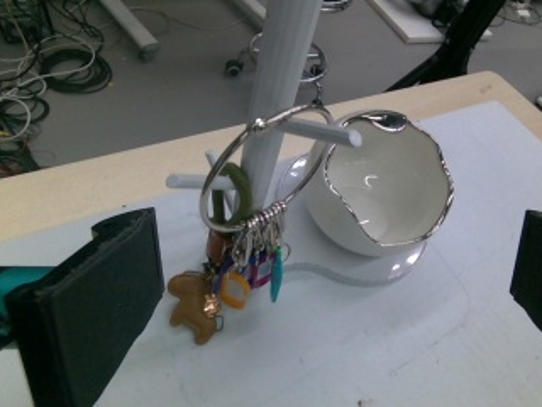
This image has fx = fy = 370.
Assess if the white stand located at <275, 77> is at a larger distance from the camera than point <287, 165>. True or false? false
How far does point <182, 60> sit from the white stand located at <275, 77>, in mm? 1457 millimeters
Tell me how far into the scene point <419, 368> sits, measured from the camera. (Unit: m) 0.312 meters
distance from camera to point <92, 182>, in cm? 38.2 centimeters
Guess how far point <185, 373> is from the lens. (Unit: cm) 28.2 centimeters
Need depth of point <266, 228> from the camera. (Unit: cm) 24.0 centimeters
